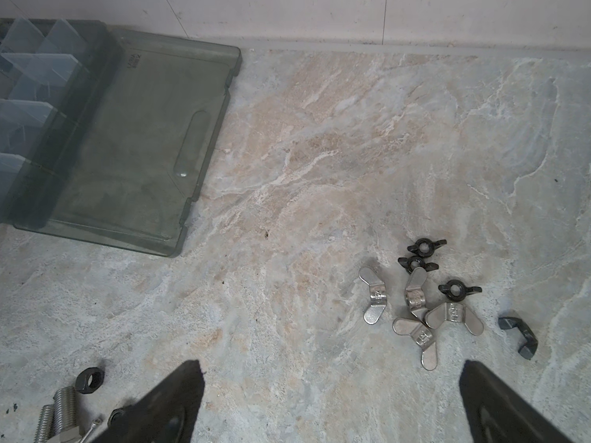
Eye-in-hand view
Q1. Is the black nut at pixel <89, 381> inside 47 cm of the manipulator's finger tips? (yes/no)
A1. yes

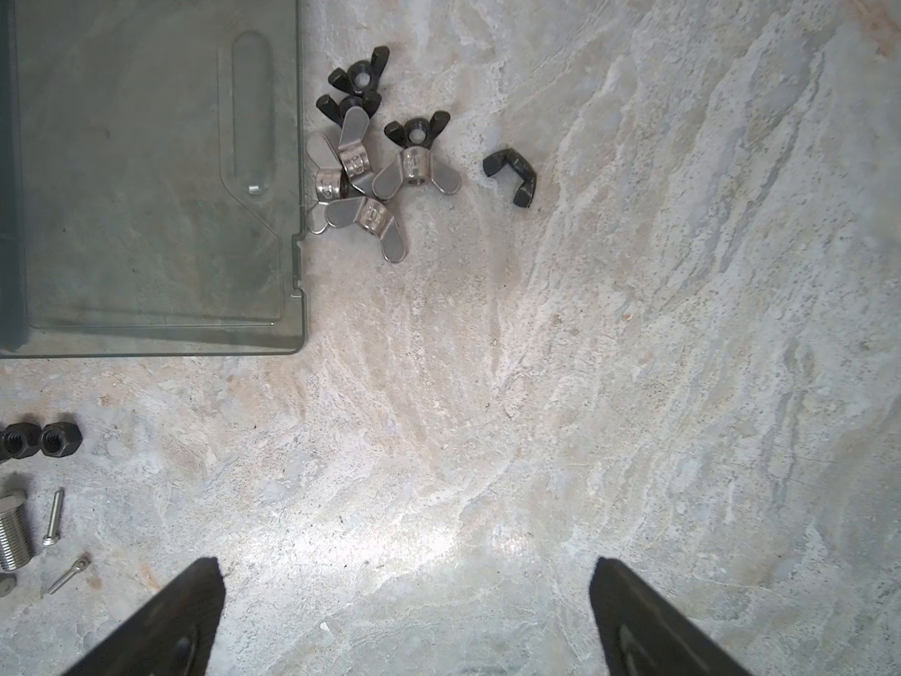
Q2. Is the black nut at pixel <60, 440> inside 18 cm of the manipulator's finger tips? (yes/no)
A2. no

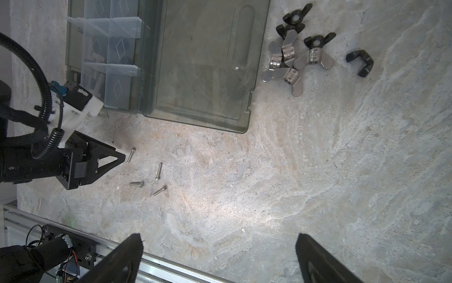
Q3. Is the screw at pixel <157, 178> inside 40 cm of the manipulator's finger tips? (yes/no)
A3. yes

